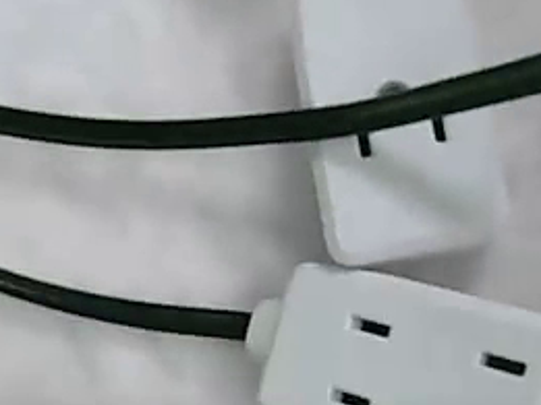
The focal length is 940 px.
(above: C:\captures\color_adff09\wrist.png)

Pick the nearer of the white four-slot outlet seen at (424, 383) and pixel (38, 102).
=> The white four-slot outlet seen at (424, 383), I think.
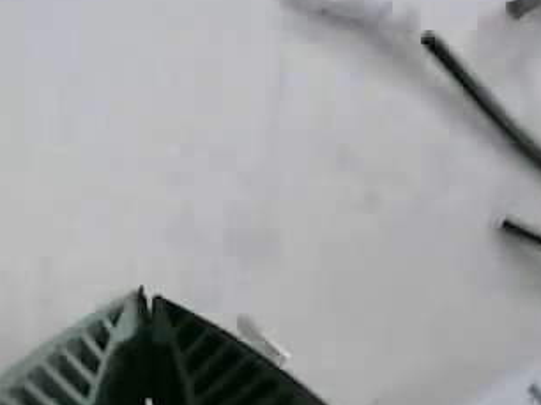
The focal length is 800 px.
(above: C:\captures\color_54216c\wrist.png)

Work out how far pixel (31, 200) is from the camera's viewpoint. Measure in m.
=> Approximately 0.200 metres.
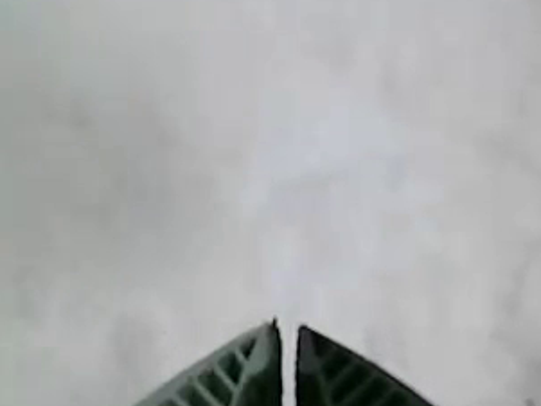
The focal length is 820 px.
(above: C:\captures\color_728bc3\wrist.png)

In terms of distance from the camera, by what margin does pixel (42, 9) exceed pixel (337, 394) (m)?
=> My estimate is 0.037 metres.
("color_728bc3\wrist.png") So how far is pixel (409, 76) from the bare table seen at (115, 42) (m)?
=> My estimate is 0.053 metres.
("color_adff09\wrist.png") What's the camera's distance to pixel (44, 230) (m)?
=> Somewhere near 0.156 metres.
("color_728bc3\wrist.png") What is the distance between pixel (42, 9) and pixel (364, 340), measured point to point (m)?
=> Looks like 0.084 metres.
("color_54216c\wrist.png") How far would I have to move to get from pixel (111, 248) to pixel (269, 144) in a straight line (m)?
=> My estimate is 0.046 metres.
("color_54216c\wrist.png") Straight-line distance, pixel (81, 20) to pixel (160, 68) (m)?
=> approx 0.029 metres
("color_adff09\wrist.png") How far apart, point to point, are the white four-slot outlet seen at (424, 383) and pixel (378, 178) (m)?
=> 0.030 metres
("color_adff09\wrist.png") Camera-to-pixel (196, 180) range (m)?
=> 0.154 metres from the camera.
